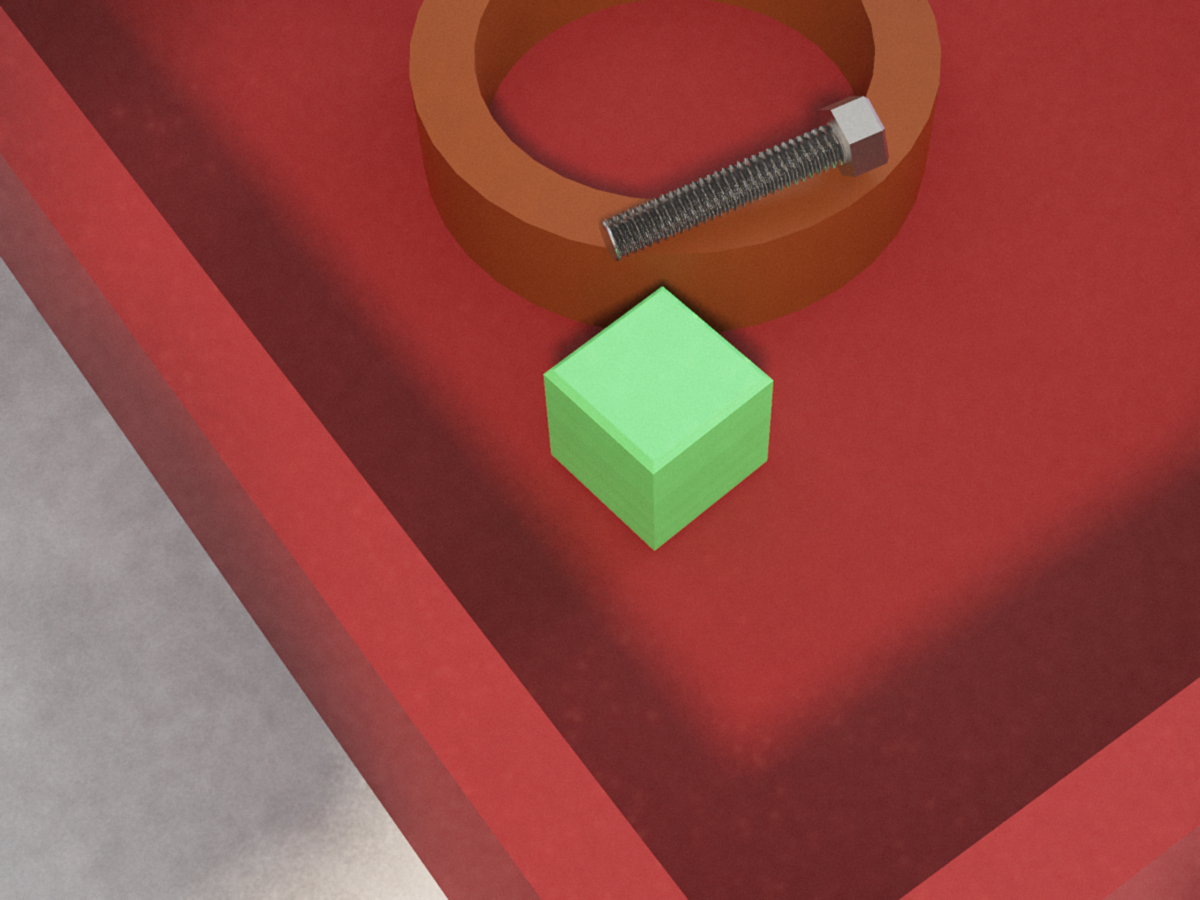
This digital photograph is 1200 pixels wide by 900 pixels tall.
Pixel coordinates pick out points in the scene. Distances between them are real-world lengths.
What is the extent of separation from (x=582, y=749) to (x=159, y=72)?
177mm

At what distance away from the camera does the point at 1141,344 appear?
354 mm

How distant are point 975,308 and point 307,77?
5.69 inches

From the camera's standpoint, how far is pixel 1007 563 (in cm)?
33.0

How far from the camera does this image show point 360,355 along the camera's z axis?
0.358 metres

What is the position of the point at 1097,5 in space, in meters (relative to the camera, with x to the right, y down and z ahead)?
(0.104, -0.093, 0.401)

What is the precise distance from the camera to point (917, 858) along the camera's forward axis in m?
0.301

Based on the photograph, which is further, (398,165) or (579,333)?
(398,165)

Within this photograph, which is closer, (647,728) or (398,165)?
(647,728)

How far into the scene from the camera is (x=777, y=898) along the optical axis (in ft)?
0.979

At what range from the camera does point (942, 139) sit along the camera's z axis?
0.382 meters

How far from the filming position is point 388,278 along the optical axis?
0.368 metres

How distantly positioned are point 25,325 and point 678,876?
0.544ft

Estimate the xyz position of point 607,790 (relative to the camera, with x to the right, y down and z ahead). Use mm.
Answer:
(1, 55, 309)

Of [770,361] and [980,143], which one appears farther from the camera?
[980,143]

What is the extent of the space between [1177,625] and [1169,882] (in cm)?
8.4

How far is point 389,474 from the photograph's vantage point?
1.126 feet
